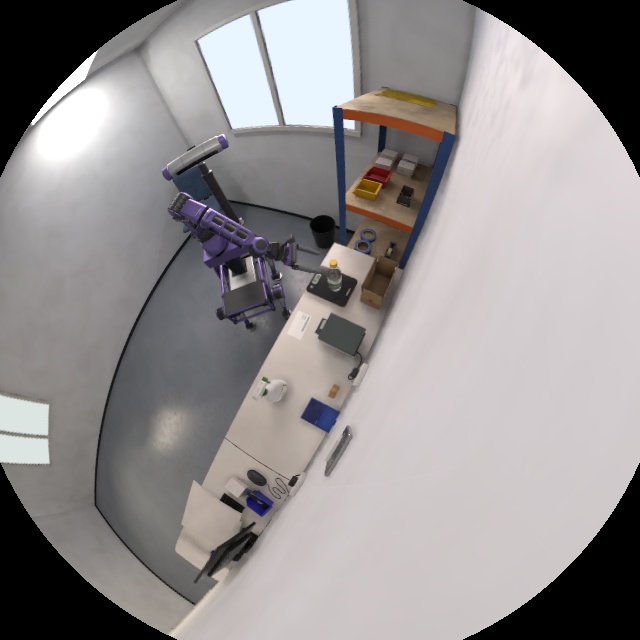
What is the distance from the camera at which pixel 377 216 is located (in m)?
0.853

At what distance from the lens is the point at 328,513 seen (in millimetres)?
152

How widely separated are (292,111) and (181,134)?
5.111 feet

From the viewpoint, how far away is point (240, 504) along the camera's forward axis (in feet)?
2.430

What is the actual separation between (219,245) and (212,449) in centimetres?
174.2

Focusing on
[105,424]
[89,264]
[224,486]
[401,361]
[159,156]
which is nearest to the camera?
[401,361]

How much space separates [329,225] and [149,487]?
372.3cm

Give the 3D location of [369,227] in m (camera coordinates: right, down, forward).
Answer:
(0.353, -0.660, 1.380)

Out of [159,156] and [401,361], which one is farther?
[159,156]

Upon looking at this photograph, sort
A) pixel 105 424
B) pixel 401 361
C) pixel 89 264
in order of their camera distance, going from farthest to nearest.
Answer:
pixel 105 424, pixel 89 264, pixel 401 361

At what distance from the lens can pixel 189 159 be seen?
0.562m

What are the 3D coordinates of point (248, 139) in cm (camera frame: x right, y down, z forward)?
(-64.4, -162.5, 133.2)

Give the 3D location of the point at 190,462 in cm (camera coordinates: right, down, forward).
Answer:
(-128.8, 141.7, 148.2)

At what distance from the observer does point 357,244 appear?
1.285 meters

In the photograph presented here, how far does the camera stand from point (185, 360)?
5.953 ft

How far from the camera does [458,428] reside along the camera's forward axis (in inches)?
2.68

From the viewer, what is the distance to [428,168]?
943 mm

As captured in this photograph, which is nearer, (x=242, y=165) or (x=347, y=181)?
(x=347, y=181)

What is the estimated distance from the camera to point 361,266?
107.8 cm

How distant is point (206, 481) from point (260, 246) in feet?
3.970

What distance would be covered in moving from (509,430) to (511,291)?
62mm

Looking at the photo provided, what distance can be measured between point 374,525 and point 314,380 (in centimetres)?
86.9
